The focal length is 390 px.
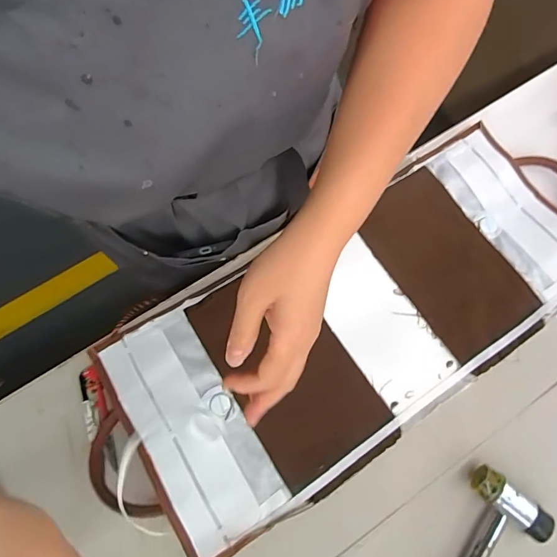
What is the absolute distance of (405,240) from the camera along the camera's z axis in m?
0.448

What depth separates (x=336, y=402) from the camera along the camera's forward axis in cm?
39.1

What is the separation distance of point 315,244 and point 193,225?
0.593 feet

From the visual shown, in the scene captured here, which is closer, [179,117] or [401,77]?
[179,117]

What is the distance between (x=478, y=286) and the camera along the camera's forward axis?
0.421 meters

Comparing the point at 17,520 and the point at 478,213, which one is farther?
the point at 478,213

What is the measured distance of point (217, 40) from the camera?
17.0 cm

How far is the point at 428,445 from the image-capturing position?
14.65 inches

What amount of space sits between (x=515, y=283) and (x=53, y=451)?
50.7 centimetres

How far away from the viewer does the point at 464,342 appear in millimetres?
404

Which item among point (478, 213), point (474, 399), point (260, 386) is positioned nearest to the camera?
point (260, 386)

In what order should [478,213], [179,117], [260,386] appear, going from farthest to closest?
[478,213] > [260,386] > [179,117]

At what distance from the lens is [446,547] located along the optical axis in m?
0.342

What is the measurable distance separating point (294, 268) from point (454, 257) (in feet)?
0.862

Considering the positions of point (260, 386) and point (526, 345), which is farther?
point (526, 345)

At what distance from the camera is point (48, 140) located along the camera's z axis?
0.628 ft

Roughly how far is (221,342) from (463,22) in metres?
0.343

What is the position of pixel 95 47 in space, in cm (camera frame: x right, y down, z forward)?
(-7.0, -8.9, 15.7)

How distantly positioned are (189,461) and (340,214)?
0.269m

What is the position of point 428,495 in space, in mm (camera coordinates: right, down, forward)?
(142, 205, 363)

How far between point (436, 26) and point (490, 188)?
282 millimetres

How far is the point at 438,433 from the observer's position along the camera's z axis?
37.5 centimetres

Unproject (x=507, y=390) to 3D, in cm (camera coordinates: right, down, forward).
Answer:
(23.6, 11.5, 38.5)
